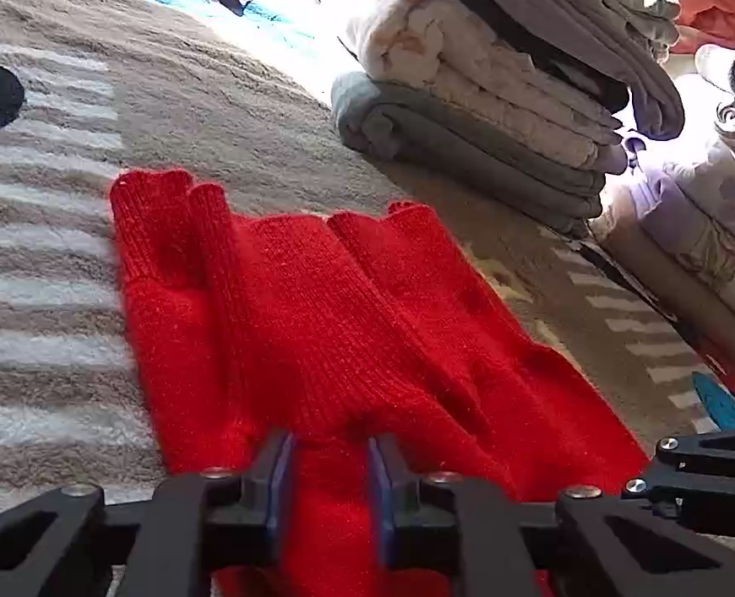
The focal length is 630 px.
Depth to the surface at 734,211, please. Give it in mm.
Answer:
Roughly 458 millimeters from the viewpoint.
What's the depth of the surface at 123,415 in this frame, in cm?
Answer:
Roughly 14.5 centimeters from the viewpoint.
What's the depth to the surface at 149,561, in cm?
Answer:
Looks like 7.3 centimeters.
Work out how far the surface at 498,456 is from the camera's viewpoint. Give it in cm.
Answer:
It's 19.3 centimeters away.
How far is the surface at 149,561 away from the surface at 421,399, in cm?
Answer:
I'd say 11.0 centimeters.
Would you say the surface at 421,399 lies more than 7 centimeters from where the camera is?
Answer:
yes
